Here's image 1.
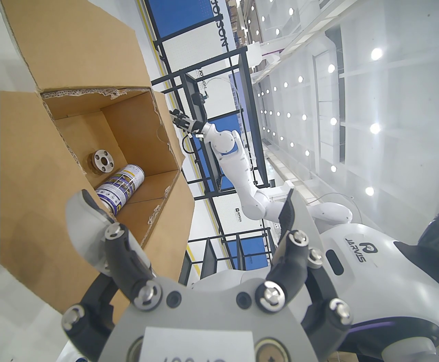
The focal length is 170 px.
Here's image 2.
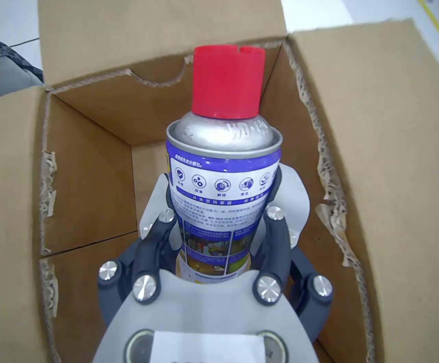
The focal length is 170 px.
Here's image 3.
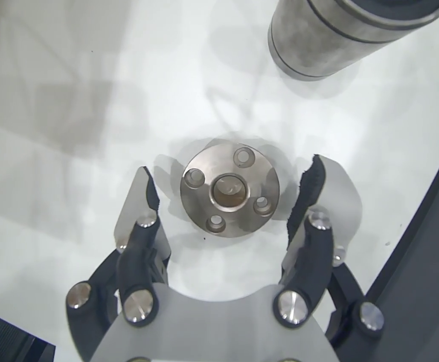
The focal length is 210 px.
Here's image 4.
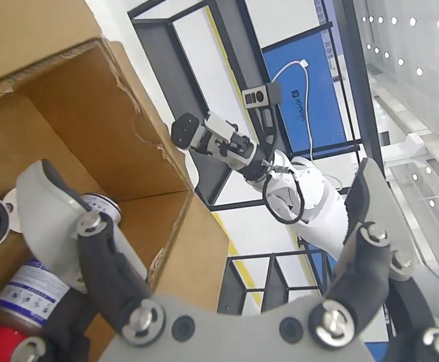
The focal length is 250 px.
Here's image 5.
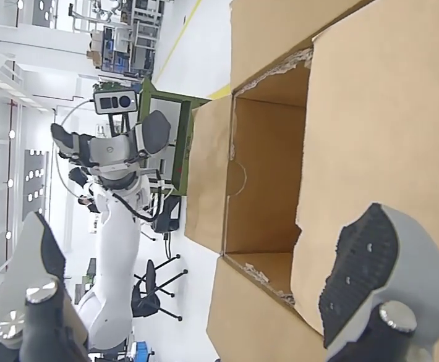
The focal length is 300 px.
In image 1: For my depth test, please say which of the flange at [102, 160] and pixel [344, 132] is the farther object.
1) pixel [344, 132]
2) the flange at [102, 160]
1
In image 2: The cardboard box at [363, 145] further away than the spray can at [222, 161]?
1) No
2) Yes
2
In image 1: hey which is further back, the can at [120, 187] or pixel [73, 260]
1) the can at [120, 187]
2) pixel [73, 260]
1
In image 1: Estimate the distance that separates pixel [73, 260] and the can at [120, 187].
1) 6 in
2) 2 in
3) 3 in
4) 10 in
4
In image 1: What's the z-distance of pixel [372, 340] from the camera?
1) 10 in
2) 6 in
1
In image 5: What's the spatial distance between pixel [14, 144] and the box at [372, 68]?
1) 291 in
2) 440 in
1
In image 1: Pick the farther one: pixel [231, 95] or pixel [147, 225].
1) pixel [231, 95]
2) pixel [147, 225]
1
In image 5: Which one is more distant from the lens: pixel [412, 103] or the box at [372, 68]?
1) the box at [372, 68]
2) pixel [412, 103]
1
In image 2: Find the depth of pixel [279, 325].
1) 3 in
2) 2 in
2
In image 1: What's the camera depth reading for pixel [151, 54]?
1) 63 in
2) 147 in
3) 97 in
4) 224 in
3
